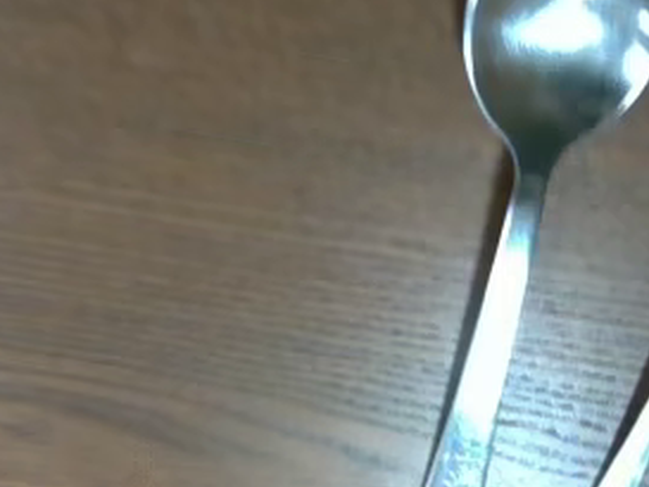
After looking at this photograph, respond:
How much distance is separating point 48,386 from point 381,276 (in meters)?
0.090

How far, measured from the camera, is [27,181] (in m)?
0.182

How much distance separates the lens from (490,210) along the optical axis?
0.176 metres

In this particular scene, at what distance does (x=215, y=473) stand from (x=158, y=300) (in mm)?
55

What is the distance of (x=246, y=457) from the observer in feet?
0.692

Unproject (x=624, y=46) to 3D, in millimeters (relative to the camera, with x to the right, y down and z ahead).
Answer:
(58, -38, 144)

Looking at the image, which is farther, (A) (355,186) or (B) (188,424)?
(B) (188,424)

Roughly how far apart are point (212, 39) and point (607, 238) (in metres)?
0.100

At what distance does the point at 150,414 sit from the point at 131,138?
0.244 ft

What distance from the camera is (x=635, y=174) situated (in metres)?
0.170

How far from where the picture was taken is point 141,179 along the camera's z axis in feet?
0.588

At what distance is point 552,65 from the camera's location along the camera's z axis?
0.149 meters

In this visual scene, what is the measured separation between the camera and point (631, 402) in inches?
7.72

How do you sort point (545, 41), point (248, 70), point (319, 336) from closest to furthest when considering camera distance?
point (545, 41) → point (248, 70) → point (319, 336)

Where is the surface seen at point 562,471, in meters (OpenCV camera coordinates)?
(0.066, 0.063, 0.207)

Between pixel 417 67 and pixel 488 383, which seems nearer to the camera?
pixel 417 67

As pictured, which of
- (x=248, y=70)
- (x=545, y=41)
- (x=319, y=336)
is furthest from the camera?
(x=319, y=336)

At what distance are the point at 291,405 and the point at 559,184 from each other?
89 mm

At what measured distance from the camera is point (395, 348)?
193 millimetres

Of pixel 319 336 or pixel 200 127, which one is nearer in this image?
pixel 200 127

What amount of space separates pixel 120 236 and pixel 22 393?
5.4 cm

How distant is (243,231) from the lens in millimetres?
183

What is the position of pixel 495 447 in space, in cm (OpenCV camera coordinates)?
(4.7, 5.5, 20.5)
